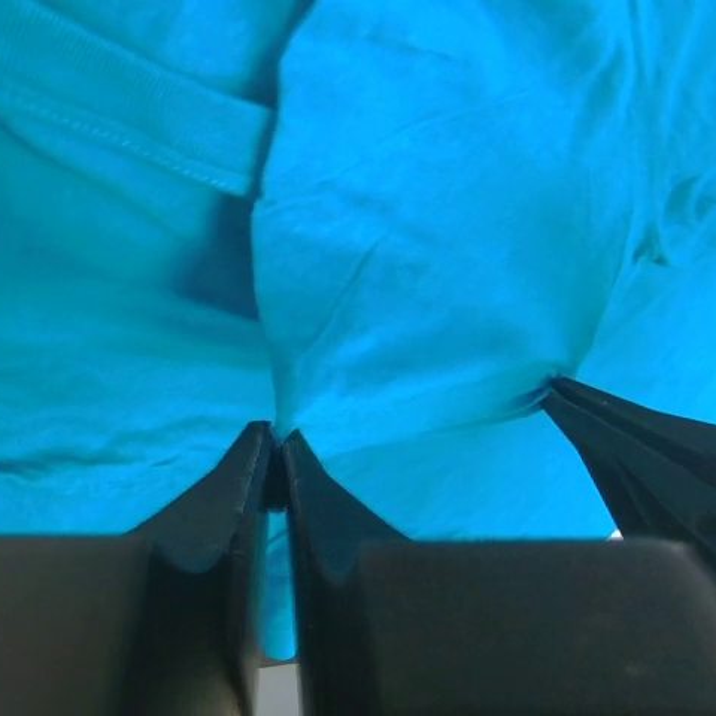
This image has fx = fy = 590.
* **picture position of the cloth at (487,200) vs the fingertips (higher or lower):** Higher.
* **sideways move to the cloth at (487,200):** Right 69 mm.
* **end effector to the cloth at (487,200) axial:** 81 mm.
